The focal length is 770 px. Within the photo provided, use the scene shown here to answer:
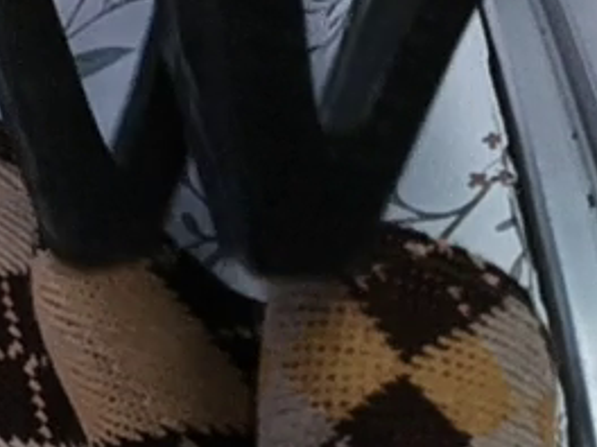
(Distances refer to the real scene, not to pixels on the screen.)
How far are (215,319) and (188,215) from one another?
0.123 feet

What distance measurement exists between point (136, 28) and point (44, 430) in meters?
0.112

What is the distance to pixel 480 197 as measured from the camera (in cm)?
14.5

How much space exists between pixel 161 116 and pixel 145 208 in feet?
0.049

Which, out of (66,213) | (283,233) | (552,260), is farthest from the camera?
(552,260)

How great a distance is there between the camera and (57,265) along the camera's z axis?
4.91 inches

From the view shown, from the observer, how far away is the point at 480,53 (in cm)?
16.8

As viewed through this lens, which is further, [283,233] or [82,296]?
[82,296]

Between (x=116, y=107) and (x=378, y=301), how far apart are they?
0.356ft

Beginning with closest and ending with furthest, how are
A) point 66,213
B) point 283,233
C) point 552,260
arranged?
point 283,233 → point 66,213 → point 552,260

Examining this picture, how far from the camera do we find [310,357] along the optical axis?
0.090 m

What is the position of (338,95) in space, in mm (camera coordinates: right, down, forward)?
(4, -14, 84)

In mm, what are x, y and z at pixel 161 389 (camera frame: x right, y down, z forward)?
(-21, 25, 113)

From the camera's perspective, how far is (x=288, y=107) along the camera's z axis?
0.244 feet

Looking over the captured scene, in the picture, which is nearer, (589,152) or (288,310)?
(288,310)

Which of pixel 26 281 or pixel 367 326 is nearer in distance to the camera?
pixel 367 326

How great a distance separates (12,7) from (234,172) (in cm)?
5.5

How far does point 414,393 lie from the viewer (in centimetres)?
8.5

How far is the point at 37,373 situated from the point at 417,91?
8.6cm

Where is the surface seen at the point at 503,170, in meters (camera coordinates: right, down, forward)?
(0.040, -0.011, 0.148)

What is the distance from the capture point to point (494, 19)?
0.569 feet

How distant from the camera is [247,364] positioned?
0.119 meters

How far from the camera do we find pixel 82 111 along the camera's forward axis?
112 millimetres
